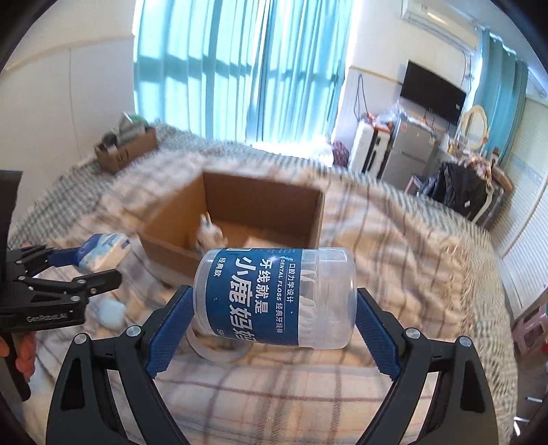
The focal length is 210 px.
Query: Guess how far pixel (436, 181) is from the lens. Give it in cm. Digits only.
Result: 102.1
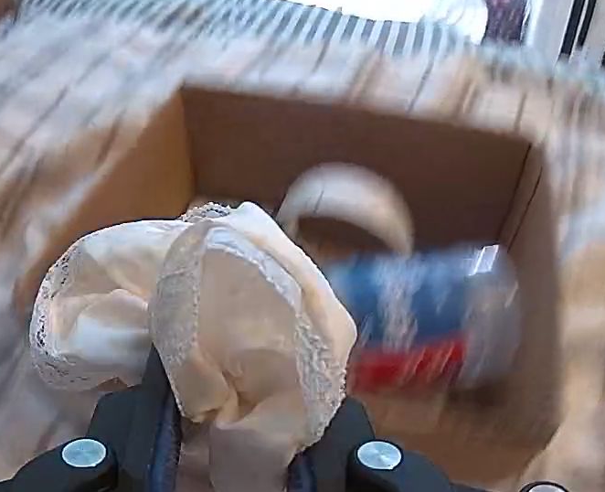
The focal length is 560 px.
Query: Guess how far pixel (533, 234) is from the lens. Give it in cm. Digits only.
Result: 27.2
